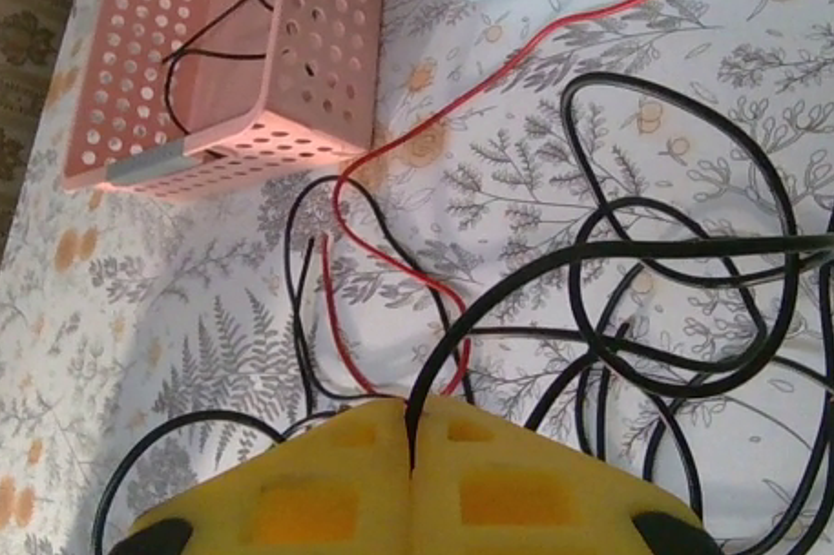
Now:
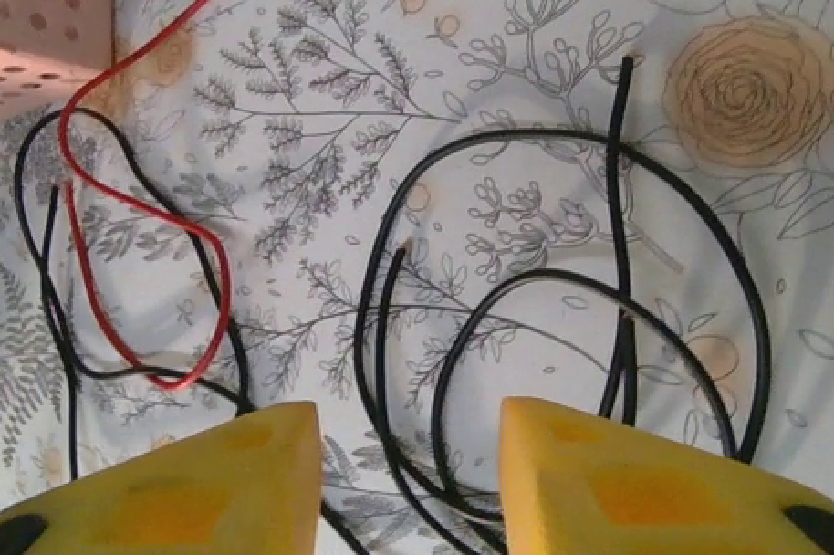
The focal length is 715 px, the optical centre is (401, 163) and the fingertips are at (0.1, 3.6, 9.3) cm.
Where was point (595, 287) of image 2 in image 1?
[806, 373]
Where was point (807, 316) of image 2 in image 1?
out of view
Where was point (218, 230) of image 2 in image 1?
[457, 290]
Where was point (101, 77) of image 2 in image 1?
[369, 155]
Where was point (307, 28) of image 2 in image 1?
[551, 134]
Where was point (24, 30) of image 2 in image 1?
[318, 112]
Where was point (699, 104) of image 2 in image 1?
out of view
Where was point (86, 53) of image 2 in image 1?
[354, 134]
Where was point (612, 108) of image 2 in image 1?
[825, 229]
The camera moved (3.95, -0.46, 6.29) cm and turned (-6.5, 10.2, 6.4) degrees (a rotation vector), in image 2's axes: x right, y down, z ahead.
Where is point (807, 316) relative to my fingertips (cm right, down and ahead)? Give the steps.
Same point in image 1: out of view, so can't triangulate
Depth ≈ 16.1 cm
Right of the camera ≈ 9.3 cm
Down from the camera ≈ 3.5 cm
From the fingertips = (right, down, depth) - fingertips = (9.3, 3.5, 16.1) - (0.1, 3.6, 9.3) = (9.2, -0.1, 6.8) cm
Between the fingers? no
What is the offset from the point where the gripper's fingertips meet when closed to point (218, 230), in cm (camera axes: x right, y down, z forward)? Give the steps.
Same point in image 1: (457, 290)
Lens distortion: small
Corrected for the turn = (457, 290) rotated by (6.5, -10.2, -6.4) degrees = (339, 208)
Shift in x = 339 - 218 = 121 px
Pixels from centre = 339 - 401 = -62 px
Depth = (focal length × move right - pixels from centre × move ahead) / shift = (715 × 3.95 - (-62) × 6.29) / 121 = (2824.25 - (-389.98)) / 121 = 3214.23 / 121 = 26.6 cm
Right of the camera = (x - centre x) × depth / focal length = (218 - 401) × 26.6 / 715 = -6.8 cm
Down from the camera = (y - centre y) × depth / focal length = (230 - 163) × 26.6 / 715 = 2.5 cm
From the fingertips = (right, down, depth) - fingertips = (-6.8, 2.5, 26.6) - (0.1, 3.6, 9.3) = (-6.9, -1.1, 17.3) cm
Between the fingers? no
